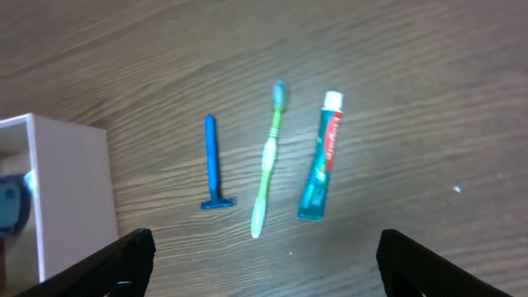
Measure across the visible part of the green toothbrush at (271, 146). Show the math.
Actual size: about 18.6 cm
Endpoints: (256, 237), (282, 82)
Size in the image = sqrt((282 - 256)^2 + (237 - 82)^2) = 157 px
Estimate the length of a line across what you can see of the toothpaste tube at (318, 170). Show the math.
Actual size: about 14.5 cm
Endpoints: (309, 219), (333, 92)
Size in the image = sqrt((333 - 309)^2 + (219 - 92)^2) = 129 px
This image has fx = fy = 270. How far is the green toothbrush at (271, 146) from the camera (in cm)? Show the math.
Depth = focal length * actual size / size in the image = 270 * 18.6 / 157 = 32.0 cm
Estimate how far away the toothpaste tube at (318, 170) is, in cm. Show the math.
Depth = focal length * actual size / size in the image = 270 * 14.5 / 129 = 30.3 cm
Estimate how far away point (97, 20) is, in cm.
39.6
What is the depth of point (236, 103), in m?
0.341
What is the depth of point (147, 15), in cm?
38.1
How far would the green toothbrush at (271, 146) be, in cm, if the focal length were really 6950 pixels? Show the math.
Depth = focal length * actual size / size in the image = 6950 * 18.6 / 157 = 823.4 cm
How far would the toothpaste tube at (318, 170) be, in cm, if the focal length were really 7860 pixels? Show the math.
Depth = focal length * actual size / size in the image = 7860 * 14.5 / 129 = 883.5 cm
